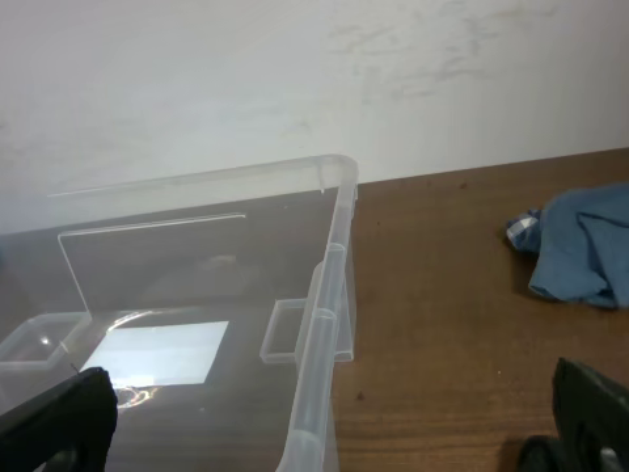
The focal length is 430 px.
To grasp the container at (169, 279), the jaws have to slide left.
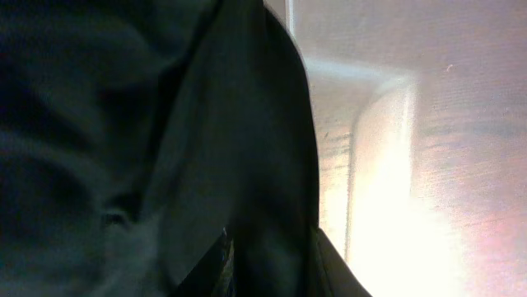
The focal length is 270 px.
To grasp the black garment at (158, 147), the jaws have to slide left.
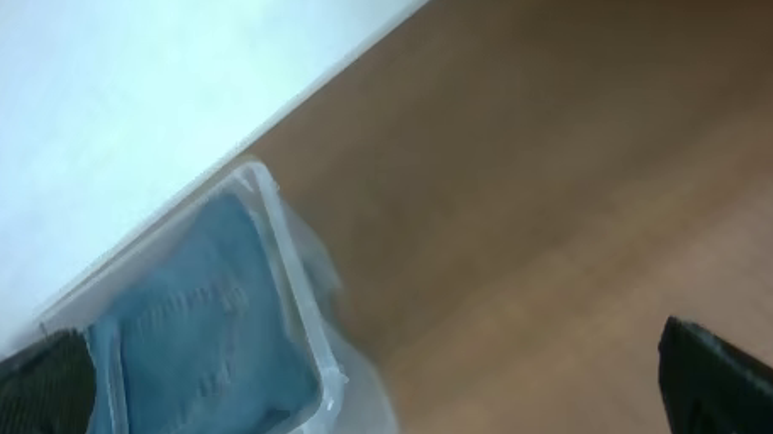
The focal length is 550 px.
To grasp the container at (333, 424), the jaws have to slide left.
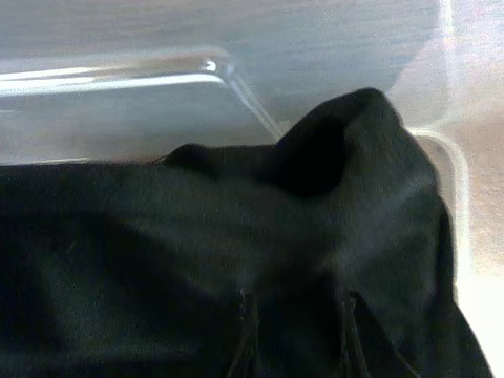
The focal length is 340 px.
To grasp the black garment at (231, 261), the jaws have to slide left.
